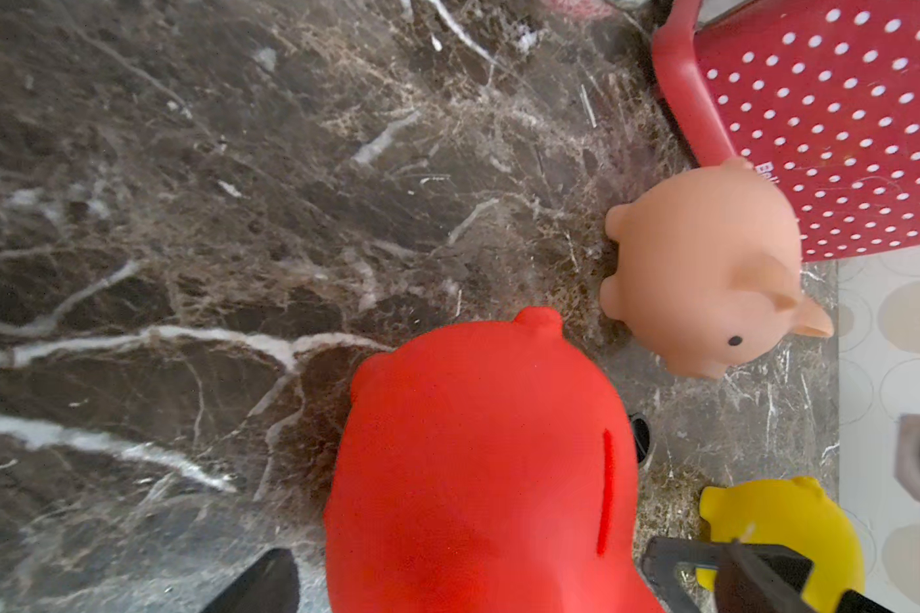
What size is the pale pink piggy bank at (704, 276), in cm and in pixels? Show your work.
Physical size ≈ 10.7 cm
Opposite edges: (667, 179), (737, 363)
Size in the image = √((737 − 667)² + (363 − 179)²) = 197 px
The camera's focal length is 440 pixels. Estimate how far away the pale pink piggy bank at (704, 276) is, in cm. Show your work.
Distance from the camera = focal length × physical size / size in the image = 440 × 10.7 / 197 = 23.9 cm
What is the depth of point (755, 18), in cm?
28.4
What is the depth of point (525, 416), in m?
0.118
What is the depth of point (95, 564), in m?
0.130
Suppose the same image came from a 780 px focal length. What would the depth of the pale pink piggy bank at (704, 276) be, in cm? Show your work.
Distance from the camera = focal length × physical size / size in the image = 780 × 10.7 / 197 = 42.4 cm
